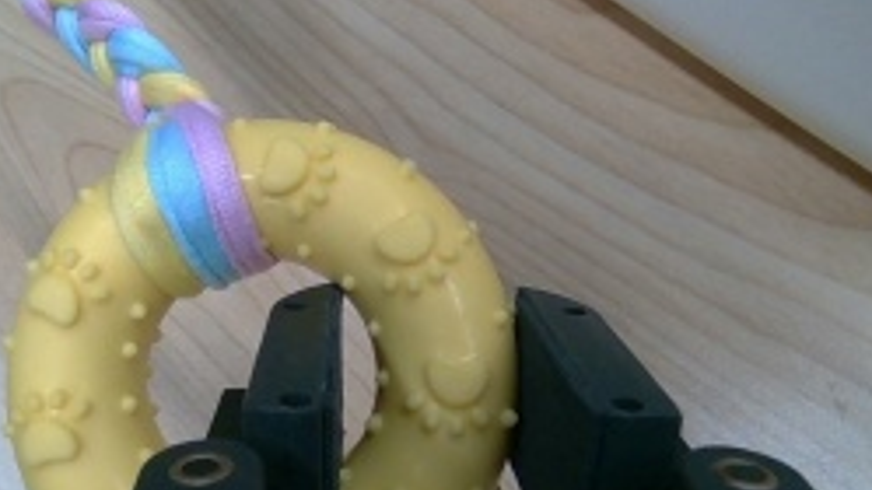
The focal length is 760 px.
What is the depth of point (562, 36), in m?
0.19
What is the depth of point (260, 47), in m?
0.20
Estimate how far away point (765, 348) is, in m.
0.17
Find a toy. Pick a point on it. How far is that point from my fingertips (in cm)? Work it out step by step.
Where the fingertips would meet: pixel (426, 369), depth ≈ 11.2 cm
Toy: pixel (229, 194), depth ≈ 9.3 cm
Forward = object depth - fingertip depth = 9.3 - 11.2 = -1.9 cm
Right of the fingertips ≈ -2.6 cm
Down from the fingertips ≈ -2.3 cm
Total distance = √(forward² + right² + down²) = √((-1.9)² + (-2.6)² + (-2.3)²) = 4.0 cm
